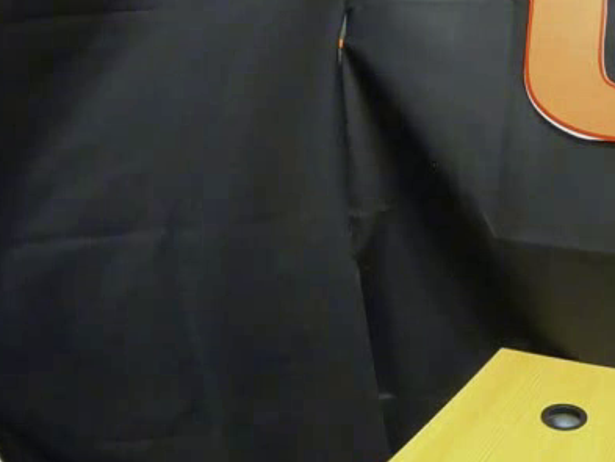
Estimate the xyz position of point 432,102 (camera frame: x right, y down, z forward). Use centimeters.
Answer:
(15.5, -19.5, 63.6)

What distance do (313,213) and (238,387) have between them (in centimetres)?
31.0

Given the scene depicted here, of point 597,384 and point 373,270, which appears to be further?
point 373,270

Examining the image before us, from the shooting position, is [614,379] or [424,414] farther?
[424,414]

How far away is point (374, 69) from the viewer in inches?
26.61

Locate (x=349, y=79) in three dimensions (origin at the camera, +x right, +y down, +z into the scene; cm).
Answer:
(4.7, -24.8, 70.4)

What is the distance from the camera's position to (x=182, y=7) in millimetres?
610

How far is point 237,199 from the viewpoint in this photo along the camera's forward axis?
0.678m

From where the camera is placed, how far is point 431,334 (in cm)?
73.4

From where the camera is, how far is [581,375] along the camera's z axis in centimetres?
55.0

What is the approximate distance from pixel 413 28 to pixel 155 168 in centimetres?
40.0

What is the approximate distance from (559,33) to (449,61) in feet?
0.494

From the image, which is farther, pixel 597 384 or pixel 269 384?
pixel 269 384

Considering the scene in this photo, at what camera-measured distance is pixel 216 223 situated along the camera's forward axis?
2.211ft

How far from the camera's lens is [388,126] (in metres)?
0.691

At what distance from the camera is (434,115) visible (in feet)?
2.086

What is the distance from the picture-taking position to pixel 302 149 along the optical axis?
0.693 metres

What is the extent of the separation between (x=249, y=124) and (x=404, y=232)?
282 millimetres

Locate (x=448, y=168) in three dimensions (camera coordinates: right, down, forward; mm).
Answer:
(182, -95, 637)

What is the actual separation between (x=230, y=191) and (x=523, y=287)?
420mm

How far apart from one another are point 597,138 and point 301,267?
444 millimetres
